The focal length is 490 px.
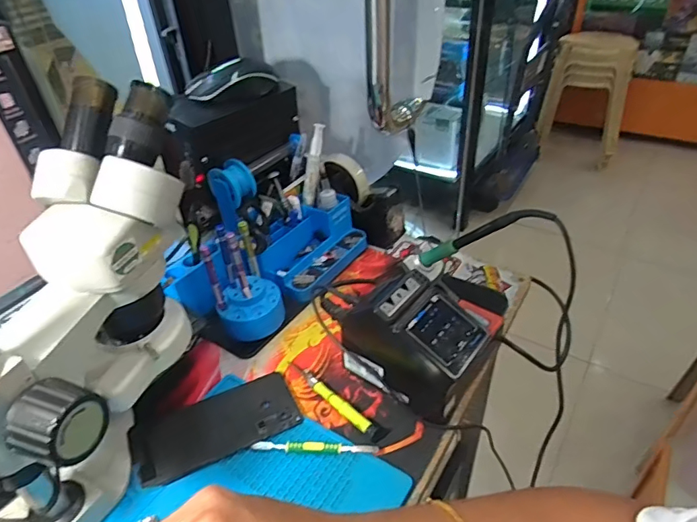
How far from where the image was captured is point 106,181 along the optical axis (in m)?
0.37

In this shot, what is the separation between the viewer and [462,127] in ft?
5.78

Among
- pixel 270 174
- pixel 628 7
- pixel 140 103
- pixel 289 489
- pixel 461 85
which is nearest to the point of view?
pixel 140 103

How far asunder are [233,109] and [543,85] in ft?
5.60

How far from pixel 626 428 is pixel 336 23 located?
1.33m

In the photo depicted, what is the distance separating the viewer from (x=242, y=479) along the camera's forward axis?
447 mm

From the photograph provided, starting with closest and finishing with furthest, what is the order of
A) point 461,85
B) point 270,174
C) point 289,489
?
point 289,489 < point 270,174 < point 461,85

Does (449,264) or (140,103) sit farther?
(449,264)

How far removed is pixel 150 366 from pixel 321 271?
264mm

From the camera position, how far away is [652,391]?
137.4cm

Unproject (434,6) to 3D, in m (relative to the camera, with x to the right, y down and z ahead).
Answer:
(0.105, -0.310, 0.596)

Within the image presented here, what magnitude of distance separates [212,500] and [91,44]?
1016mm

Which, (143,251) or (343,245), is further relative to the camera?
(343,245)

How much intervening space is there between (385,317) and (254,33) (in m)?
0.53

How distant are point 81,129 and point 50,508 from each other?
305 mm

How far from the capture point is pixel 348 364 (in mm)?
526

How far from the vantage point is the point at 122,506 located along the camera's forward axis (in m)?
0.43

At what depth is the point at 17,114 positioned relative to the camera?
0.41m

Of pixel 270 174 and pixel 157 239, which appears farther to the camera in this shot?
pixel 270 174

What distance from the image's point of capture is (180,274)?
1.900 feet

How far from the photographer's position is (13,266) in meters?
0.44

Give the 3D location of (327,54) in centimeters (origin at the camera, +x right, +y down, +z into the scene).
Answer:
(-3.1, -30.0, 71.2)

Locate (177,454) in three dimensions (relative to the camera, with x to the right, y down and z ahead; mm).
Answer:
(-162, 184, 465)
